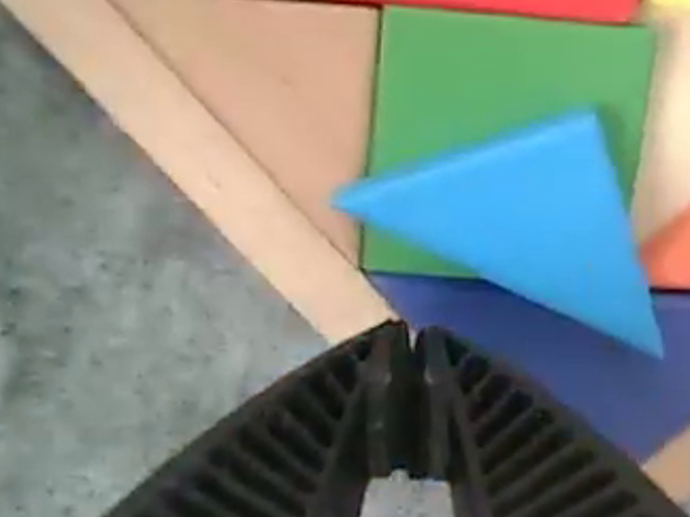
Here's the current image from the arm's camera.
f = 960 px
(1) Quick check: how far is the surface at [254, 230] from the green square at [461, 81]? I need it in centimetres. No need to be exact.
Solution: 4 cm.
(2) Tell me the distance from the camera to the wooden tray at [173, 115]. I need it in centimetres. No need to be exact.
Solution: 13 cm.
(3) depth from camera for the light-blue triangle at [514, 224]
I need it in centimetres. No need to be exact.
Solution: 13 cm.
(4) Estimate how far the wooden tray at [173, 115] lies from the surface at [260, 377] in the physical scene. I need it in centimetres. No need to be exact.
Solution: 4 cm.
(5) I want to know how far the green square at [461, 81] is from the camera. I need it in centimetres. No need to be exact.
Solution: 13 cm.
